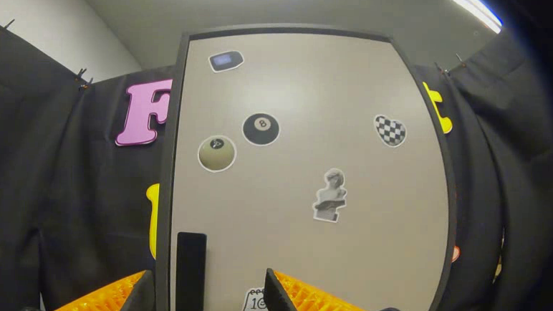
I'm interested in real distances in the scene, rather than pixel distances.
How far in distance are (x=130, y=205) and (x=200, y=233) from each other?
59.2 cm

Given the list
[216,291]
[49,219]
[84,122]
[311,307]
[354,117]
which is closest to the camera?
[311,307]

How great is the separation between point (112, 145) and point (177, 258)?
2.487 feet

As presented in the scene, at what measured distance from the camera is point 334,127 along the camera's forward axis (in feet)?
0.88

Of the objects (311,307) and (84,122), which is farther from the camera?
(84,122)

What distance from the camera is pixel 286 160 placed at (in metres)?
0.25

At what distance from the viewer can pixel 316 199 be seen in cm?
23.8

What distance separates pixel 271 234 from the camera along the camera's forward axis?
223mm

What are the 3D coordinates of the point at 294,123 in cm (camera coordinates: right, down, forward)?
(2.1, -4.2, 26.8)

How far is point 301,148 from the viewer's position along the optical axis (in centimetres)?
25.7

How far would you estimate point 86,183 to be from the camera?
0.65m

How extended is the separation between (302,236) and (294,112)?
0.16 m

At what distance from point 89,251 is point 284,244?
73.5 cm

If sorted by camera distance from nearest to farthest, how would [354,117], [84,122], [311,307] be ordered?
[311,307], [354,117], [84,122]

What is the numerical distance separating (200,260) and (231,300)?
0.203ft

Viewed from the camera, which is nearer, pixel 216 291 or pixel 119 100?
pixel 216 291

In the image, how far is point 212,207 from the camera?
0.23m

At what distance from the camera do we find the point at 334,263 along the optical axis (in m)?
0.21

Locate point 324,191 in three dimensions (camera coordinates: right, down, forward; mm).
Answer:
(52, 42, 241)

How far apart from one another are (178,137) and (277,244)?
7.02 inches

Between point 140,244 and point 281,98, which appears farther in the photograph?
point 140,244

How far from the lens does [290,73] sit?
29.7cm

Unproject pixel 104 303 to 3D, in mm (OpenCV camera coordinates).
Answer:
(-75, 79, 65)
